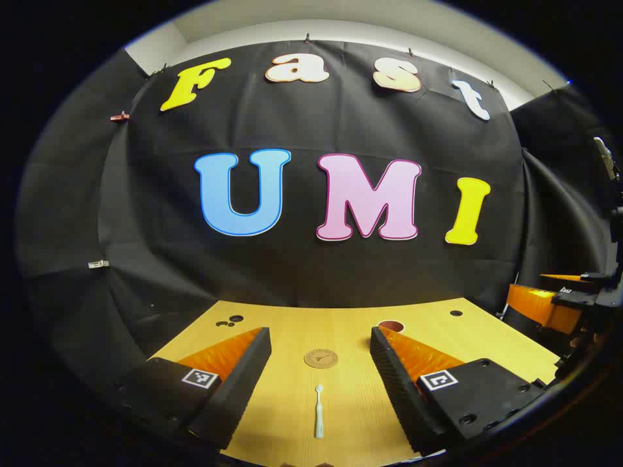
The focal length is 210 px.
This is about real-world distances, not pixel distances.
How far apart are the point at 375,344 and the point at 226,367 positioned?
0.11 metres

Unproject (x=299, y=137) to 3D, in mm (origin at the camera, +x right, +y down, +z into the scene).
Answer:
(-42, -352, 610)

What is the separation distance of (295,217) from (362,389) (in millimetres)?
582

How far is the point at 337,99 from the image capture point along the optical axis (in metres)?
0.58

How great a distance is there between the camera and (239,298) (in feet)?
2.44

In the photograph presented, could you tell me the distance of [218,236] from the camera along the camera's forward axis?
26.67 inches

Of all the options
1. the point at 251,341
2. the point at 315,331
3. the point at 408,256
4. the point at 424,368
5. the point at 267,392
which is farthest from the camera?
the point at 408,256

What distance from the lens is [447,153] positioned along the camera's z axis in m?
0.59

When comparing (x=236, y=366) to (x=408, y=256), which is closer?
(x=236, y=366)

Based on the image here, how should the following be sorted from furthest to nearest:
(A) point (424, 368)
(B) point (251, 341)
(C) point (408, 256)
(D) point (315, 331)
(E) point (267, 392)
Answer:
(C) point (408, 256) > (D) point (315, 331) > (E) point (267, 392) > (B) point (251, 341) > (A) point (424, 368)

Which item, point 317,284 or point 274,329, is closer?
point 274,329

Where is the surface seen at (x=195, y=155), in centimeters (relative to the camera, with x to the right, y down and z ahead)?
(-42.1, -31.9, 61.5)

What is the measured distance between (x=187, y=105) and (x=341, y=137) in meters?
0.65

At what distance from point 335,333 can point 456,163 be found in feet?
2.65

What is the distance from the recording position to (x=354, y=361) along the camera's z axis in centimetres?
43.2

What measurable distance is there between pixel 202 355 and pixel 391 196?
67.4 centimetres

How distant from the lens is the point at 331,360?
1.456ft

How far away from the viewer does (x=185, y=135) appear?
601 millimetres

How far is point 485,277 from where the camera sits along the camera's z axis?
69.2 centimetres

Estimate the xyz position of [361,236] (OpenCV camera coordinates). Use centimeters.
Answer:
(16.4, 1.1, 67.2)

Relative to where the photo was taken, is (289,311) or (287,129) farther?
(289,311)

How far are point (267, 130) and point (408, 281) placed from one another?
79.0 centimetres

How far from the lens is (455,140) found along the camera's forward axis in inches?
22.74
